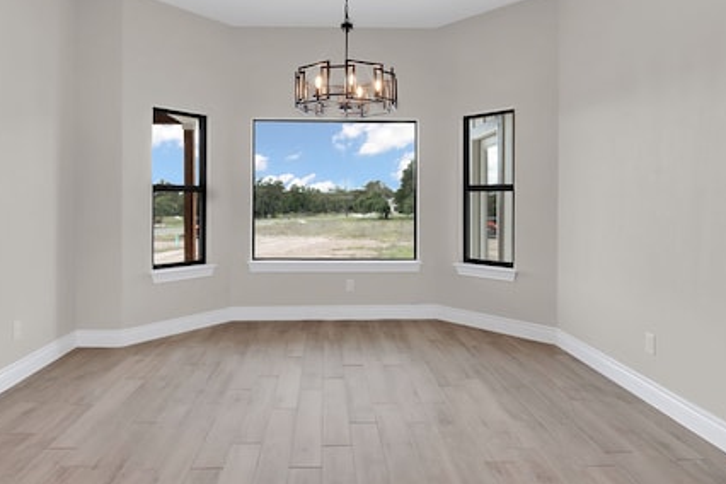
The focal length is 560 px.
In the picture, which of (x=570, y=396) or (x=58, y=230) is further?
(x=58, y=230)

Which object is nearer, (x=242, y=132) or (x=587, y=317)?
(x=587, y=317)

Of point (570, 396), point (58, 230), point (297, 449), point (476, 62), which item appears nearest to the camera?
point (297, 449)

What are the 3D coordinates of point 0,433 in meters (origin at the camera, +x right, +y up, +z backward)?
(-1.91, -1.01, -2.93)

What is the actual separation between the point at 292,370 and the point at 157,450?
1393 mm

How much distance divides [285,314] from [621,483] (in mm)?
3675

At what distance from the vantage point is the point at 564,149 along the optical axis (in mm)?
4561

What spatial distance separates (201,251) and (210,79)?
1.67 meters

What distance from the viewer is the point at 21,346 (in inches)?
149

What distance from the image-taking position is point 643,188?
11.4ft

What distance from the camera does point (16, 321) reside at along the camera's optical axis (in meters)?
3.71

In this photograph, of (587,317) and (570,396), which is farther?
(587,317)

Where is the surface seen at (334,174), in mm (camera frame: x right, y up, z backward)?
(-305, 720, -5849)

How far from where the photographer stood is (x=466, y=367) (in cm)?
419

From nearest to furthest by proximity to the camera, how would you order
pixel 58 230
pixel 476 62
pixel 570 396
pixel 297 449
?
pixel 297 449 < pixel 570 396 < pixel 58 230 < pixel 476 62

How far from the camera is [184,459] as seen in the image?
269cm

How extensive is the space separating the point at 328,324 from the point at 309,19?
9.70 feet

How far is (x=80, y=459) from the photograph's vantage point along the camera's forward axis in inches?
105

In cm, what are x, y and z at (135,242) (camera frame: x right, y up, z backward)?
(-195, 0, -469)

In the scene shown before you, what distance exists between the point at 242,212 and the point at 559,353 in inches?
125

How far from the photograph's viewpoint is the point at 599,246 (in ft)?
13.4

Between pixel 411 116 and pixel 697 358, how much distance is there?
3.41 m

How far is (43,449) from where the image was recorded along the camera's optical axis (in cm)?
277
